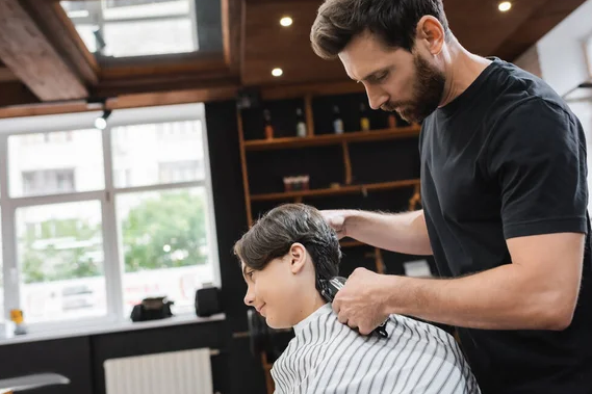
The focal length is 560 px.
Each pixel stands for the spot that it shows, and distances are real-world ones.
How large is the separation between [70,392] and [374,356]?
4.73 metres

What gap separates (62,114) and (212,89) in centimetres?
157

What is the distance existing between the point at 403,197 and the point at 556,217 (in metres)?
4.83

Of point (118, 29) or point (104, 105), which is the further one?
point (104, 105)

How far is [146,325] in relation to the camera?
5.13m

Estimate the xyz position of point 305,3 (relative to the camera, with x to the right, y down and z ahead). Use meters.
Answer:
(0.06, -1.28, 3.68)

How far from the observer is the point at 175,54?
192 inches

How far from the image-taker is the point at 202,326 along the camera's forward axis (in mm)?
5274

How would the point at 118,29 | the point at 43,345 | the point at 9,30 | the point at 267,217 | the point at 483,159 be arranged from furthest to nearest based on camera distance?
the point at 43,345 > the point at 118,29 > the point at 9,30 > the point at 267,217 > the point at 483,159

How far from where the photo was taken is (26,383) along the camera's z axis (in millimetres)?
3831

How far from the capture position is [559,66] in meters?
5.06

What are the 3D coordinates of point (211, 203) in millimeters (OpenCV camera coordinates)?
(-849, 63, 5632)

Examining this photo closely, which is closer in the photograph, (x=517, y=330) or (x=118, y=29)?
(x=517, y=330)

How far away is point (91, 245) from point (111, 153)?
99 centimetres

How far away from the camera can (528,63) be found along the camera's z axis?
5.23 metres

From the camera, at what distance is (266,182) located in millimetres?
5639

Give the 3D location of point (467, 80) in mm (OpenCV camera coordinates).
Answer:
(340, -231, 1103)

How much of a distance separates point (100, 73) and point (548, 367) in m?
4.71

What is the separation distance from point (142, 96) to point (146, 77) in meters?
0.18

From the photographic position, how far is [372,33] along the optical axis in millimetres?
1064

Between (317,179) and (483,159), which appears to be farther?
(317,179)

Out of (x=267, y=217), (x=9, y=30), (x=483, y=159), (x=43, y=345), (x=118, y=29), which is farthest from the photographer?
(x=43, y=345)

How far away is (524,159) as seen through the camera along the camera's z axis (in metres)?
0.92
